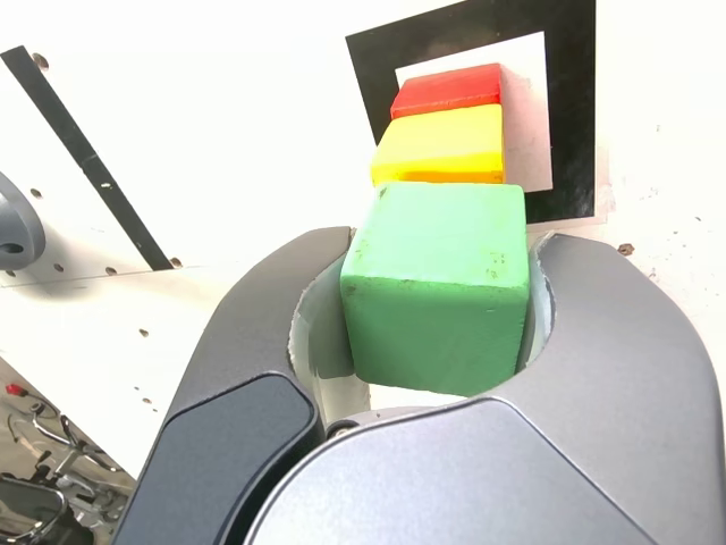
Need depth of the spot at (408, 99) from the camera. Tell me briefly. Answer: From where the picture was taken, the spot at (408, 99) is about 17.0 centimetres away.
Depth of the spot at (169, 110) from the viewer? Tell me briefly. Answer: From where the picture was taken, the spot at (169, 110) is about 23.4 centimetres away.
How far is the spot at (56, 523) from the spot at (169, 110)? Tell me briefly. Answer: A string stretched from the spot at (56, 523) to the spot at (169, 110) would measure 257.3 centimetres.
